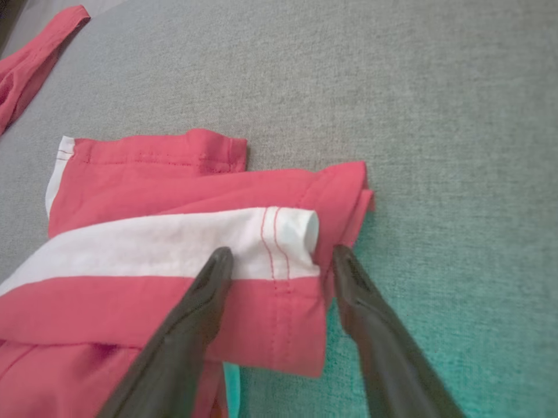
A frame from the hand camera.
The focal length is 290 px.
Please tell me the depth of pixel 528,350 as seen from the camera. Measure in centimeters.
approx. 8.7 centimeters

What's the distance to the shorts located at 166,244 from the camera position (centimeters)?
approx. 10.6 centimeters

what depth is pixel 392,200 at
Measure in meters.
approx. 0.117 meters

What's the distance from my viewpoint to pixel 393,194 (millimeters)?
approx. 117 millimeters

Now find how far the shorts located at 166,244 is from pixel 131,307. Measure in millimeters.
approx. 25 millimeters

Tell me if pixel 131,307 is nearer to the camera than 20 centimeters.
yes

